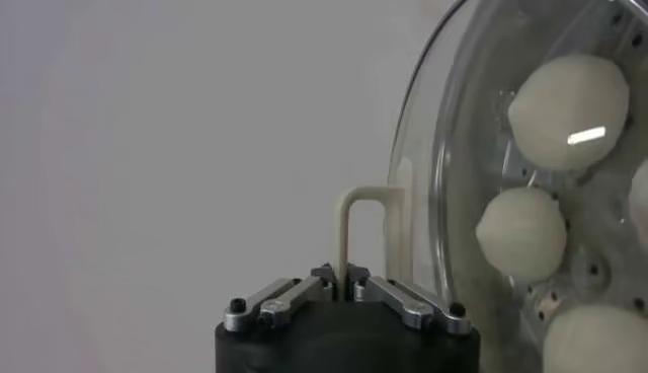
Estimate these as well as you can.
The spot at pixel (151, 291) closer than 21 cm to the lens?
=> No.
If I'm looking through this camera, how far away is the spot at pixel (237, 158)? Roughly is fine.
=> ~52 cm.
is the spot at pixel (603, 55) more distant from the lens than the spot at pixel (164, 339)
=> No.
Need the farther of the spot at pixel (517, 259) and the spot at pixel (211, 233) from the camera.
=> The spot at pixel (211, 233).
